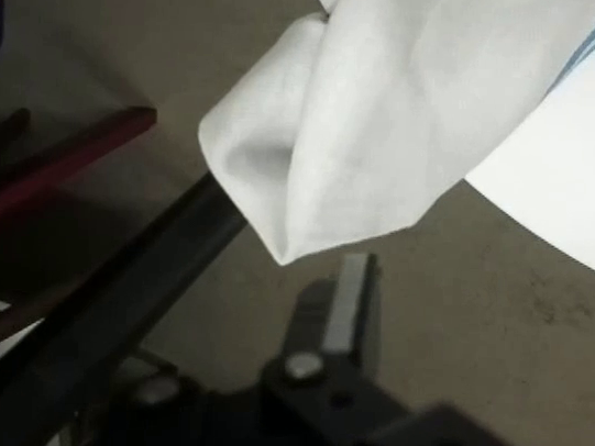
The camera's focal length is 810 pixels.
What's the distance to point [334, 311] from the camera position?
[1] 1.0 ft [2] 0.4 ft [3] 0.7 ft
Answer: 2
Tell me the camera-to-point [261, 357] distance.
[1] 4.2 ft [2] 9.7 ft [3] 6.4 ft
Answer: 3
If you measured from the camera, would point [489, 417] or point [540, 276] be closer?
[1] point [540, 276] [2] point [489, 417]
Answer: 1
